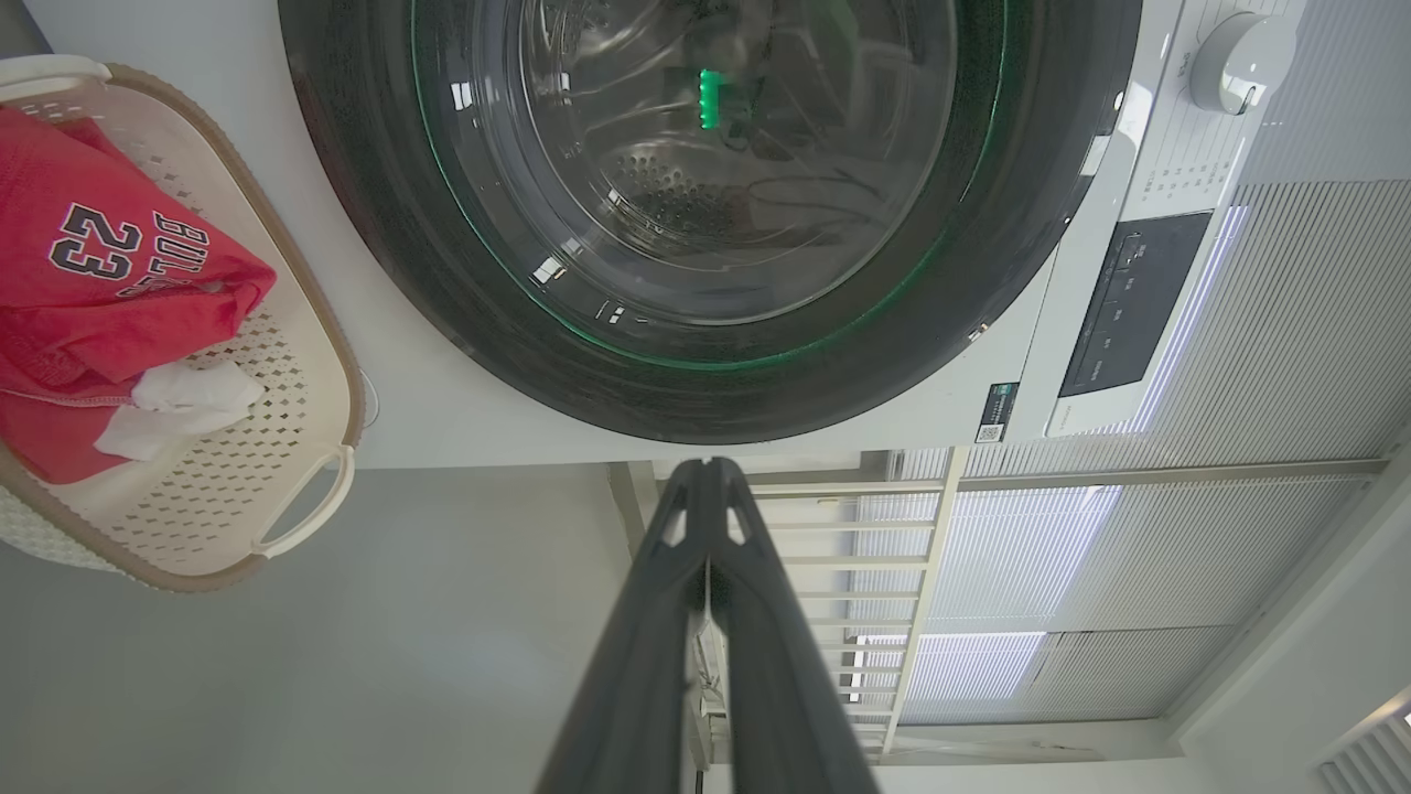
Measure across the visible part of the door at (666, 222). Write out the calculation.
Real span ≈ 47.1 cm
Edges: (353, 222), (1070, 222)
Span in the image = 1070 - 353 = 717 px
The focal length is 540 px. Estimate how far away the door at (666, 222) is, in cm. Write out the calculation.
Distance from the camera = focal length * real span / span in the image = 540 * 47.1 / 717 = 35.5 cm
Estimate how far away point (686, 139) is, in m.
0.400
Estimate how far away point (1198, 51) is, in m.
0.320
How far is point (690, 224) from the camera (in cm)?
42.5
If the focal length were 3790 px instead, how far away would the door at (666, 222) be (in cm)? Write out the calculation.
Distance from the camera = focal length * real span / span in the image = 3790 * 47.1 / 717 = 249.0 cm
